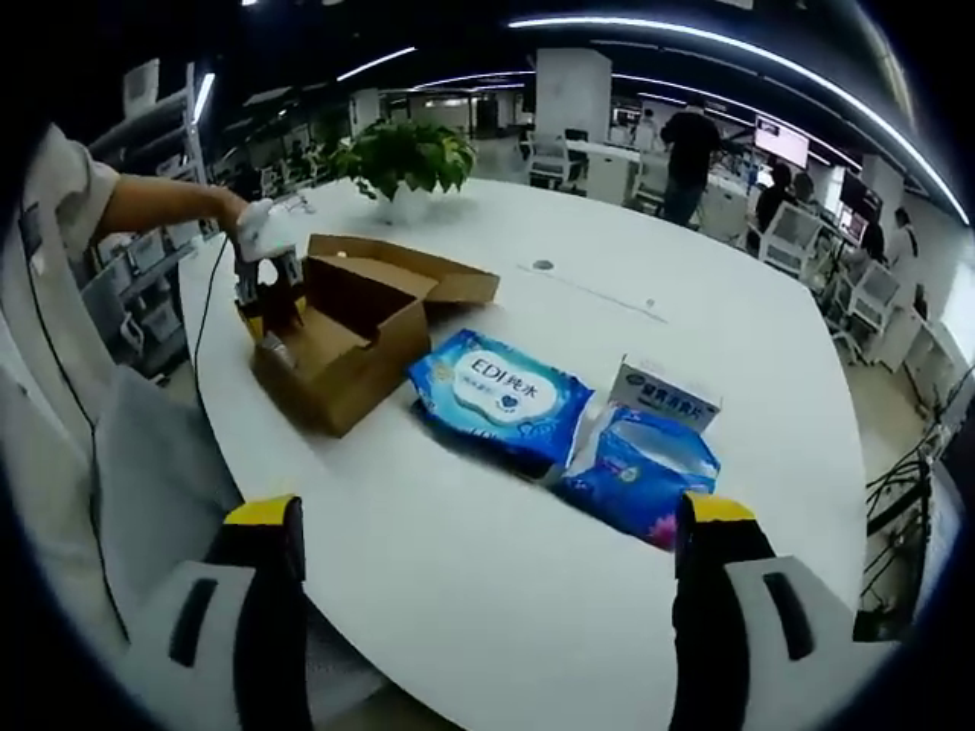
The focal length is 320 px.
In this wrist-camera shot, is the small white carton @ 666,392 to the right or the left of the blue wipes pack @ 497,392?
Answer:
Right
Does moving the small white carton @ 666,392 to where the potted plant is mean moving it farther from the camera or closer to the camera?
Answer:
Farther
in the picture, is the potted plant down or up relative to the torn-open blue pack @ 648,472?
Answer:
Up
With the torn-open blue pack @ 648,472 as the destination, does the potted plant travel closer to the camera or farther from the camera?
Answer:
Closer
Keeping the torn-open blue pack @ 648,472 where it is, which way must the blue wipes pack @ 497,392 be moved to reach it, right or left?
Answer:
Right
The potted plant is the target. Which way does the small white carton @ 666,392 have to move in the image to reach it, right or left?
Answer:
Left
